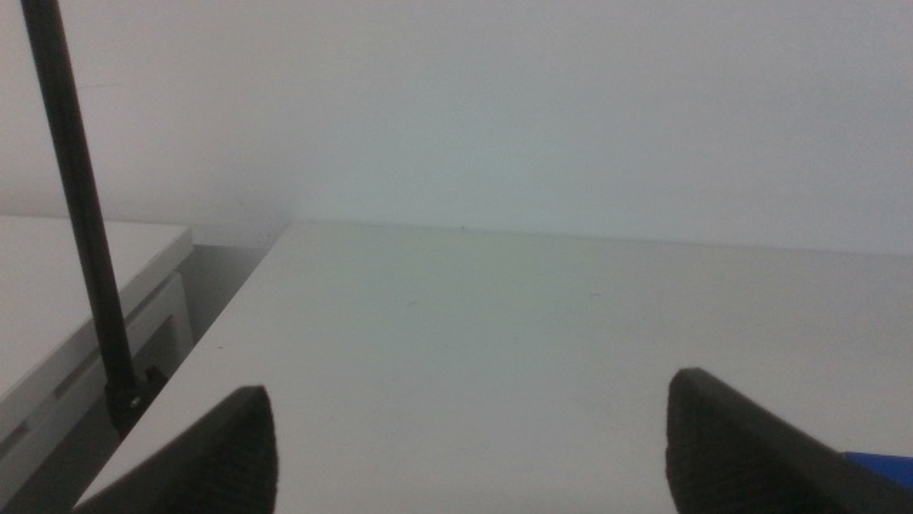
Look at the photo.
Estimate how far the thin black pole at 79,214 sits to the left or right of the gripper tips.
0.252 meters to the left

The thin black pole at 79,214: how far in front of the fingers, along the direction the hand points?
approx. 0.309 meters

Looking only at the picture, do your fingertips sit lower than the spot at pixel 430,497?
no

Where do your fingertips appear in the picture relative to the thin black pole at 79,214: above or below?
below

